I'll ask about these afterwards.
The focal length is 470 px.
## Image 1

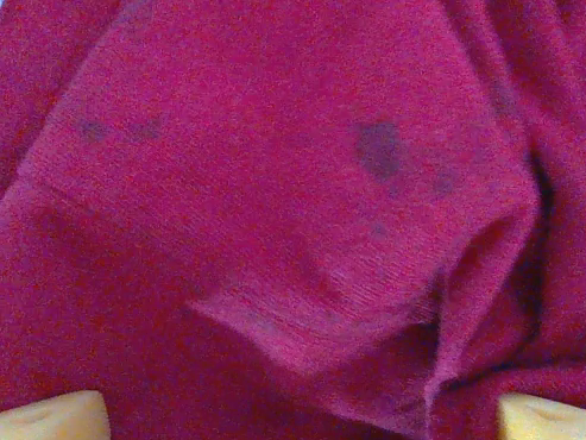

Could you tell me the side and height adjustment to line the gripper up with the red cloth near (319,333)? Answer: Right: 5 mm / up: 17 mm.
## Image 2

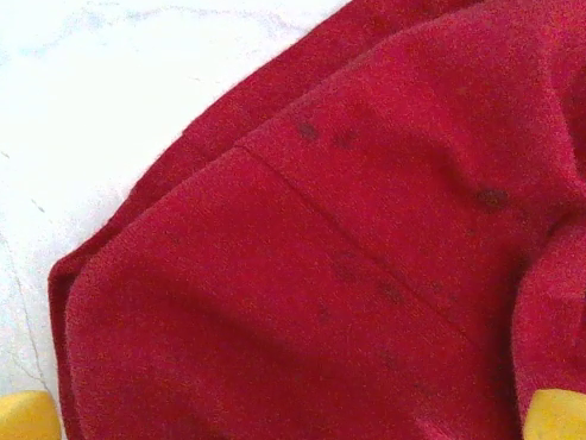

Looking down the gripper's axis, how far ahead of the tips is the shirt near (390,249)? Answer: About 35 mm.
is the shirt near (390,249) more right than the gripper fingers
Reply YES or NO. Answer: YES.
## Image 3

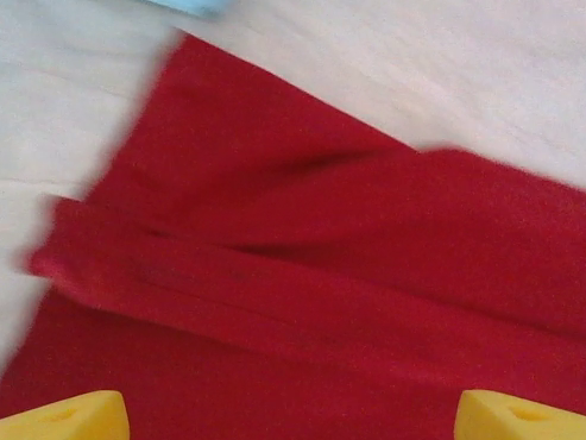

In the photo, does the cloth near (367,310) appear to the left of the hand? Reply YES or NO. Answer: NO.
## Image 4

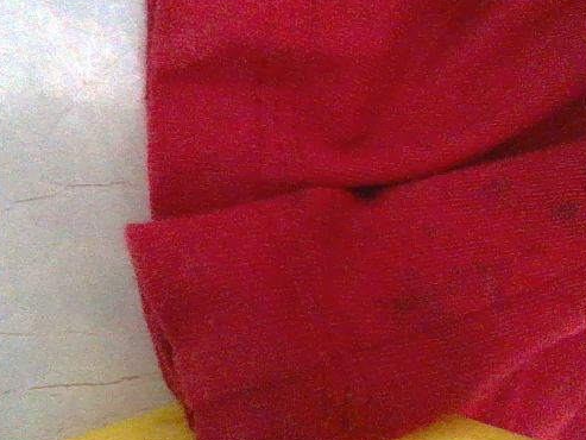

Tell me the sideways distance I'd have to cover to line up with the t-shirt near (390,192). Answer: Right: 19 mm.
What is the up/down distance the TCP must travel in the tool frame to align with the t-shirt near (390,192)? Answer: Up: 41 mm.
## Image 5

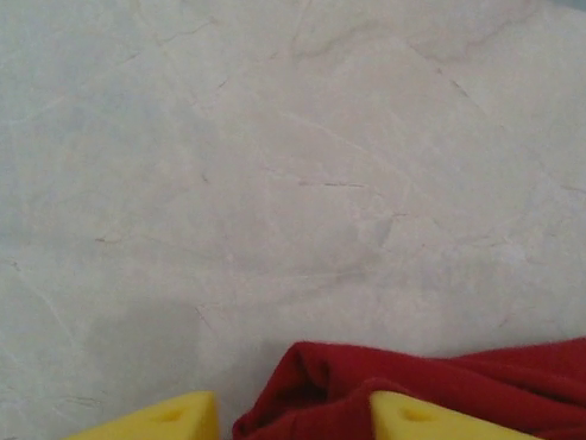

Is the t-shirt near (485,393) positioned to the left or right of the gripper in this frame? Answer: Right.
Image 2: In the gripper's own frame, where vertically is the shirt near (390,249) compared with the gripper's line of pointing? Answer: Up: 19 mm.
